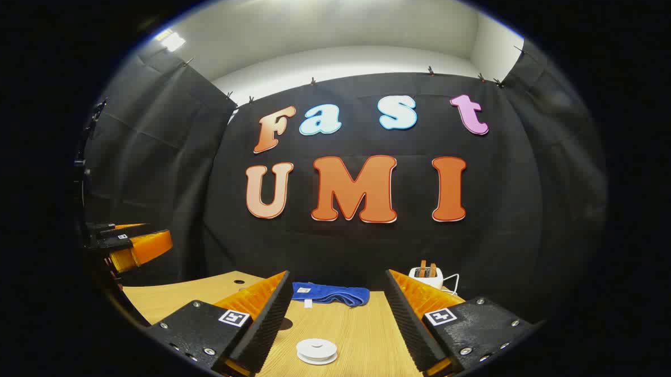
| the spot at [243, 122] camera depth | 110.7 cm |
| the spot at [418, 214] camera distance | 63.4 cm |
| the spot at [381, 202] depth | 68.7 cm |
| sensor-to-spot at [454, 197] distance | 58.9 cm |
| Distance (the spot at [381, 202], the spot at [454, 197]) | 29.9 cm |
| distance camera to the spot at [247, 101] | 126.3 cm |
